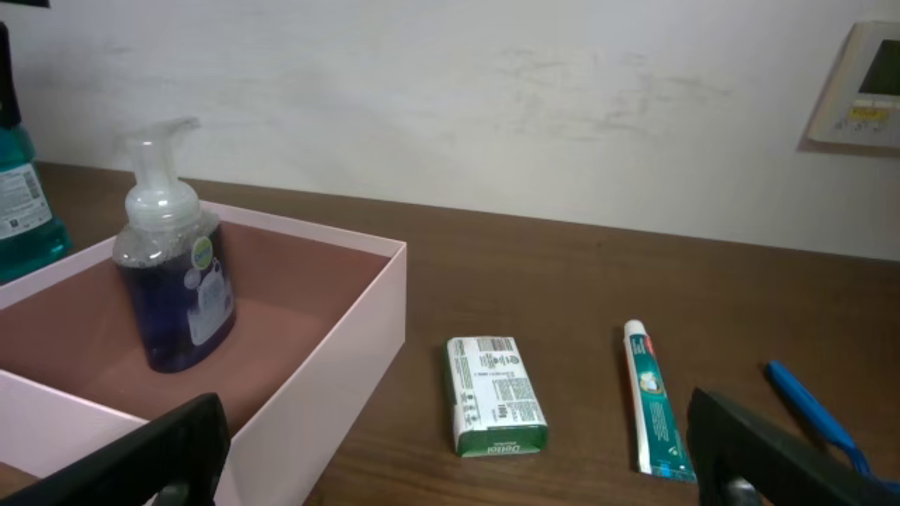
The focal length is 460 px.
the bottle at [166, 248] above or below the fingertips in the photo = Above.
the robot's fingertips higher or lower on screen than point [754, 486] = Higher.
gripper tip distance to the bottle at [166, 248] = 27.2 cm.
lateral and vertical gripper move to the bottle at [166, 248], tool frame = Left: 18.3 cm and down: 4.9 cm.
